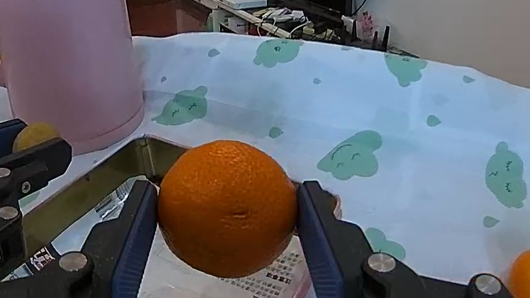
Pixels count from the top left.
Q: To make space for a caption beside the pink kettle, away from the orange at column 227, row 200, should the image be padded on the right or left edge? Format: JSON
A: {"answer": "left"}
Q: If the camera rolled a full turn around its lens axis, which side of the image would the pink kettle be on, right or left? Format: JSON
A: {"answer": "left"}
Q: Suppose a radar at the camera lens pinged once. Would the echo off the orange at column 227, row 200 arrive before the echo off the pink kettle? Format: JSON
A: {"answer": "yes"}
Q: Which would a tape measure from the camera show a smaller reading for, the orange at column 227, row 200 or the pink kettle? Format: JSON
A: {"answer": "the orange"}
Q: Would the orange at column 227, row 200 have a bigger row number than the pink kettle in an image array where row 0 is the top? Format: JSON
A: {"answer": "yes"}
